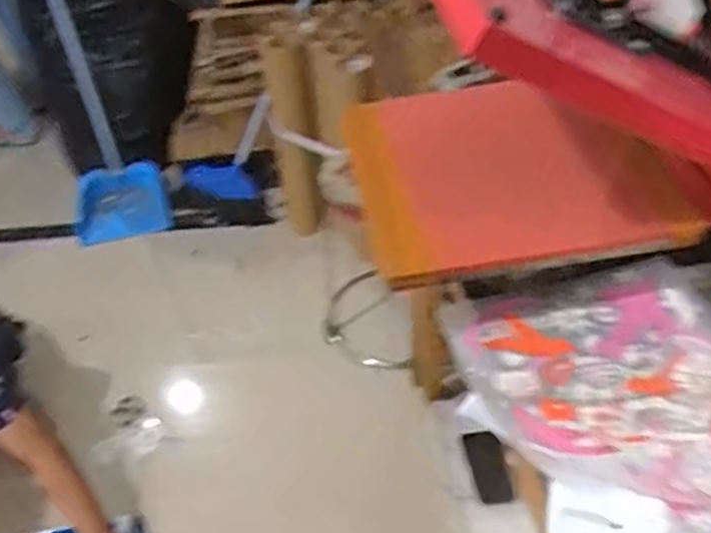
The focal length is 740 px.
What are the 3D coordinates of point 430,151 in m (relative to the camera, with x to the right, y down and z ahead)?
(0.108, -0.166, 1.070)

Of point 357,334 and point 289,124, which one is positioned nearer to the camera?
point 357,334

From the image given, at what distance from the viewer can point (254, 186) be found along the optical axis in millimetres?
2724

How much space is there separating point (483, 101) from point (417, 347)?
83.2 cm

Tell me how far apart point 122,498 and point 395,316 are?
0.88 metres

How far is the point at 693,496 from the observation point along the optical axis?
0.69m

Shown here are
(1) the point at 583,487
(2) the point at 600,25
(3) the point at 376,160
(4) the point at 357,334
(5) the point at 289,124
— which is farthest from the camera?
(5) the point at 289,124

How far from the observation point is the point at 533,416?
79.5cm

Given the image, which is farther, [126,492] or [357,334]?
[357,334]

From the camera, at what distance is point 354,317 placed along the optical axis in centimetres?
211.2

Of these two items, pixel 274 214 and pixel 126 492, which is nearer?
pixel 126 492

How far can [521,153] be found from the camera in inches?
42.36

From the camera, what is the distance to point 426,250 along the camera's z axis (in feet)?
3.47

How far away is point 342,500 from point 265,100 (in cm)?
153.9

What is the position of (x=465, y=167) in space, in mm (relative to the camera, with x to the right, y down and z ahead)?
(158, -143, 1072)

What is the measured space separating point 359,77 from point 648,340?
4.847 ft

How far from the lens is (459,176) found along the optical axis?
42.07 inches

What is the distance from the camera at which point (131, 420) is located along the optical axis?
1851mm

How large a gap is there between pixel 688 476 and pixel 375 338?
56.99 inches

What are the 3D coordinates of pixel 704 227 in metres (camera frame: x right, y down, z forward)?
(0.423, -0.047, 0.909)

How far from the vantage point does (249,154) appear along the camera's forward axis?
271.2cm

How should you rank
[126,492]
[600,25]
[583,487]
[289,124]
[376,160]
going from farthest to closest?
1. [289,124]
2. [126,492]
3. [376,160]
4. [600,25]
5. [583,487]

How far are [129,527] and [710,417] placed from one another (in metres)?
1.26
